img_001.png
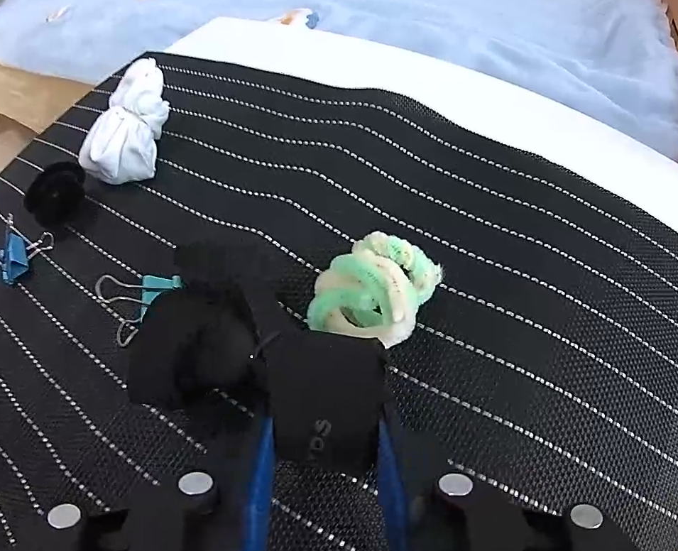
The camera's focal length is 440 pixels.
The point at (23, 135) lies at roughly 43.3 inches from the camera.
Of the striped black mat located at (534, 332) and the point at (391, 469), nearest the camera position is the point at (391, 469).
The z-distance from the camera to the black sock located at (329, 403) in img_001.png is 4.3 inches.
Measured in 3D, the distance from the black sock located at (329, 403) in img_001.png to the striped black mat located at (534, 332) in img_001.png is 3.5 inches.
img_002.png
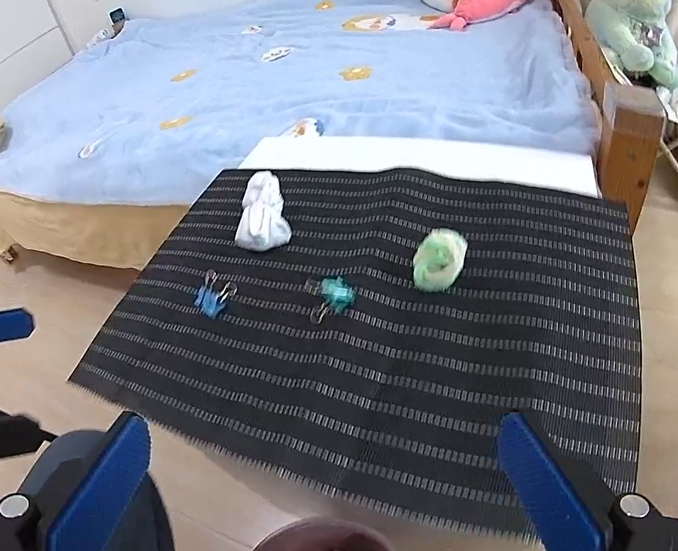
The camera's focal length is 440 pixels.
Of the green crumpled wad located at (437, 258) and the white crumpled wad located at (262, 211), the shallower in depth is the green crumpled wad.
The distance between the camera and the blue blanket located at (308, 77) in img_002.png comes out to 33.6 inches.
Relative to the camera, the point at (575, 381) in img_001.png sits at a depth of 5.6 inches.
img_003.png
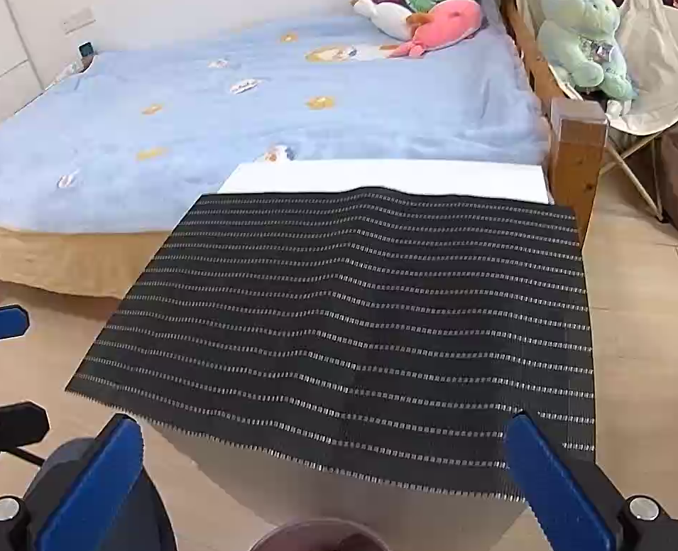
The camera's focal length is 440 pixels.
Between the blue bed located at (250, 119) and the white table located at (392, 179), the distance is 20.5 inches.
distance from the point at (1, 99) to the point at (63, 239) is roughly 65.5 inches
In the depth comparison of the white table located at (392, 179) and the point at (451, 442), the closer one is the point at (451, 442).
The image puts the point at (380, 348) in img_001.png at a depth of 4.6 inches.
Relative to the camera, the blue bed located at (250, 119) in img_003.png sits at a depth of 34.7 inches.
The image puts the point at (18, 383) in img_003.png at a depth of 39.5 inches.
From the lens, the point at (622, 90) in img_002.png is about 14.3 inches away.
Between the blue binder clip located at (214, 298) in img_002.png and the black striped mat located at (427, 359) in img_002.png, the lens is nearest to the black striped mat.
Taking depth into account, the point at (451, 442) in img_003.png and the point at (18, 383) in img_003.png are 50.2 inches apart.
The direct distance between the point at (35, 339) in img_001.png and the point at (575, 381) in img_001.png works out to 8.8 inches.
